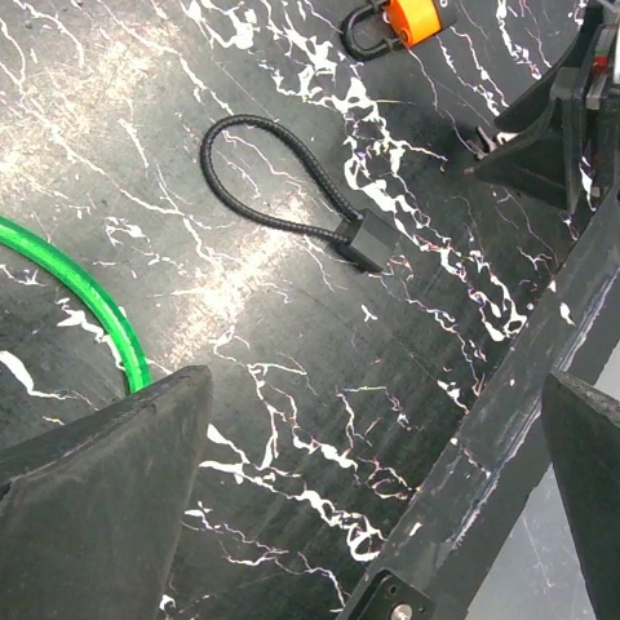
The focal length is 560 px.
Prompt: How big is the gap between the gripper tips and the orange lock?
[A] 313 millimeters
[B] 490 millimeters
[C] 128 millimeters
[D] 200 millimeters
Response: [A] 313 millimeters

